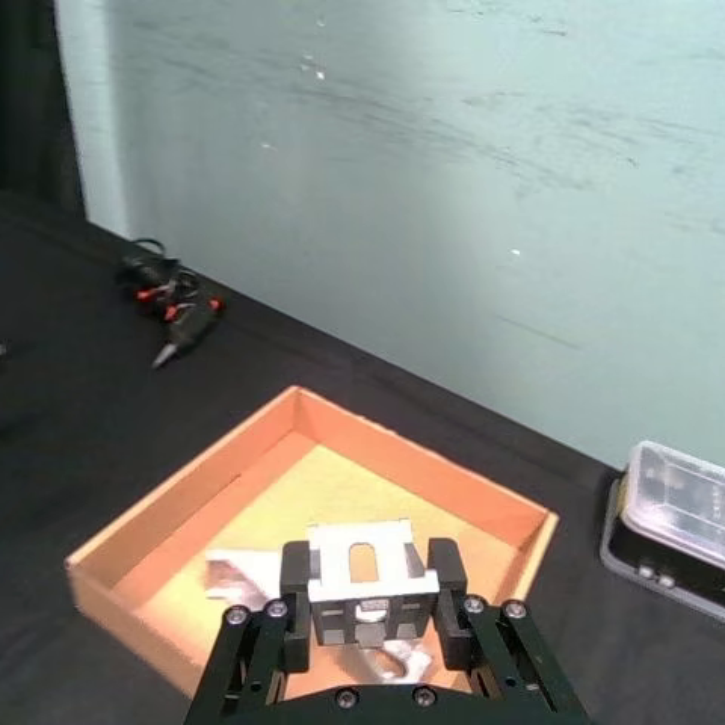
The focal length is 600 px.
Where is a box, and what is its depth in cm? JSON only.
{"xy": [304, 464], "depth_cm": 43.0}
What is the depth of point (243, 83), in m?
0.858
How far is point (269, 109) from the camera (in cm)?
84.9
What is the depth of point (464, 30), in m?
0.655
